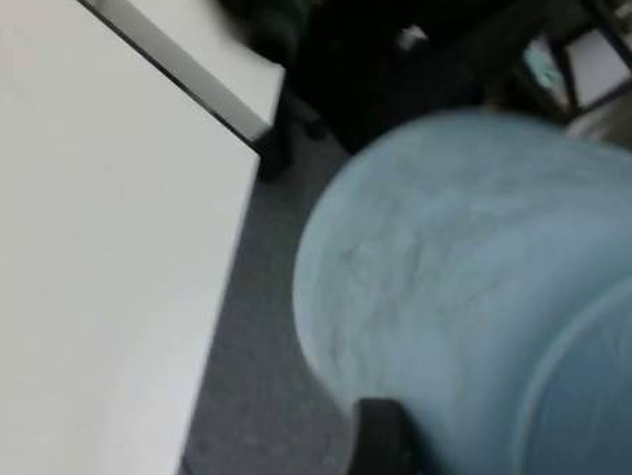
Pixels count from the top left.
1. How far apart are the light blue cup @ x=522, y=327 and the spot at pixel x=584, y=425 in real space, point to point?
Approximately 1.3 cm.
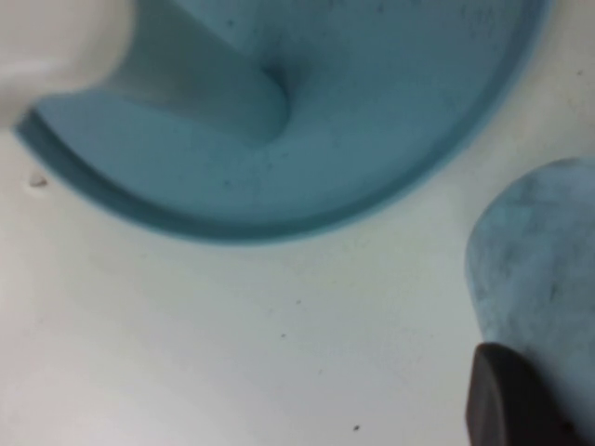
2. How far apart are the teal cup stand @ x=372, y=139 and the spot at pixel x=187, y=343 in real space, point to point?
Approximately 10.0 cm.
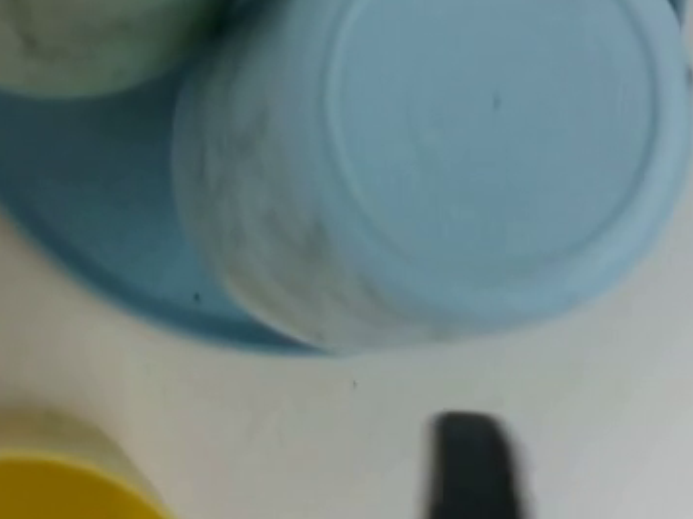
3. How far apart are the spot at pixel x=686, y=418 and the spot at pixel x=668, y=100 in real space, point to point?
Approximately 18.3 cm.
